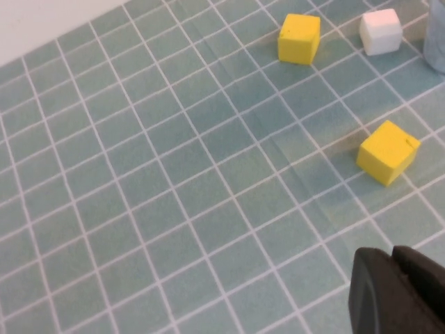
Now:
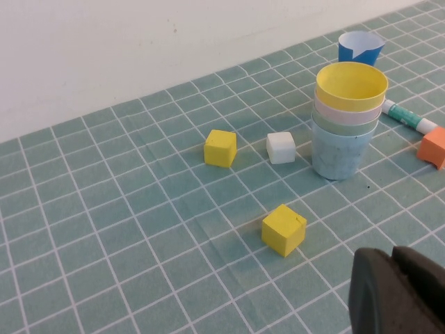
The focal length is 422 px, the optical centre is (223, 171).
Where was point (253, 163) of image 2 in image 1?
[342, 56]
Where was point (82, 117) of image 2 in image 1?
[123, 5]
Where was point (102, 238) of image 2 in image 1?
[165, 165]
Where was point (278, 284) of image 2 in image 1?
[378, 222]
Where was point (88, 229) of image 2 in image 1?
[148, 154]
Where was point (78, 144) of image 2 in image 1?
[124, 43]
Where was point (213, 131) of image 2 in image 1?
[289, 16]
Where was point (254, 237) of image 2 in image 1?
[346, 160]
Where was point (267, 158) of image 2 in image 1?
[361, 48]
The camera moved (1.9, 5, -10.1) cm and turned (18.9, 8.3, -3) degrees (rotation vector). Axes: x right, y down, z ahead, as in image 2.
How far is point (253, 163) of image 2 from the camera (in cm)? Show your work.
In image 1: (342, 56)
Lens distortion: small
With the camera's turn undone = (342, 56) rotated by (-18.9, -8.3, 3) degrees = (277, 204)
Parallax in y = 204 − 163 = 41 px
Pixels from centre = 204 − 171 = 33 px
Depth = (focal length × move down − pixels from centre × move ahead) ÷ parallax = (422 × 5 − 33 × (-10.1)) ÷ 41 = (2110 − (-333.3)) ÷ 41 = 2443.3 ÷ 41 = 59.6 cm
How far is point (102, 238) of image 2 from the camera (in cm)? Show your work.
In image 1: (165, 165)
Lens distortion: small
With the camera's turn undone = (165, 165) rotated by (-18.9, -8.3, 3) degrees = (92, 306)
Parallax in y = 306 − 238 = 68 px
Pixels from centre = 306 − 171 = 135 px
Depth = (focal length × move down − pixels from centre × move ahead) ÷ parallax = (422 × 5 − 135 × (-10.1)) ÷ 68 = (2110 − (-1363.5)) ÷ 68 = 3473.5 ÷ 68 = 51.1 cm
